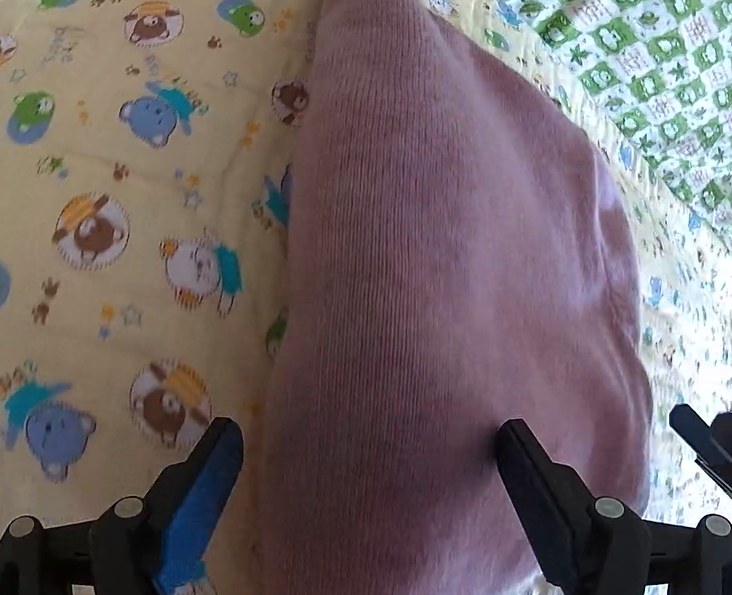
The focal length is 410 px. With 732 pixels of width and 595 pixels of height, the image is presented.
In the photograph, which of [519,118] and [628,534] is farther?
[519,118]

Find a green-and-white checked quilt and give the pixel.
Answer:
(679, 33)

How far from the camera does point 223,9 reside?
17.6cm

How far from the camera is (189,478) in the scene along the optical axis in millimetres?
82

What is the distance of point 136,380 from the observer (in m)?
0.134

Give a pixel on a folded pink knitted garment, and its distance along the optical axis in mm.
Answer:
(443, 280), 118 mm

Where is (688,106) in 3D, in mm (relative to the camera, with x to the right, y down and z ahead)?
(399, -245, 358)

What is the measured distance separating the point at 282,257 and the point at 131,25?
0.149 meters

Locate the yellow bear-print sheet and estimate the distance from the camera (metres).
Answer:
(43,165), 0.128 metres

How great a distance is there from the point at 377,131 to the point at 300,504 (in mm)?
118

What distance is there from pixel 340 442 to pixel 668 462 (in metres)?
0.425

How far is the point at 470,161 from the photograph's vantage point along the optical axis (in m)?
0.127

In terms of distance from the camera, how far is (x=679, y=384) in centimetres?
39.2

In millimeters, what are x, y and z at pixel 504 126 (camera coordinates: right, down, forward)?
(72, -90, 195)

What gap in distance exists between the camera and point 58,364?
0.118 meters

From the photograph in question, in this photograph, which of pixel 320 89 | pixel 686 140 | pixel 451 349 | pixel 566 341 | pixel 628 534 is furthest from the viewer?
pixel 686 140

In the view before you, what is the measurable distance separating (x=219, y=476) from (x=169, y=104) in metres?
0.160

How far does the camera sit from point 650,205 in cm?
43.7

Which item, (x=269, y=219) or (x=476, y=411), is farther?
(x=269, y=219)

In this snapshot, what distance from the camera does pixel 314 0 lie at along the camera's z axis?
0.671ft
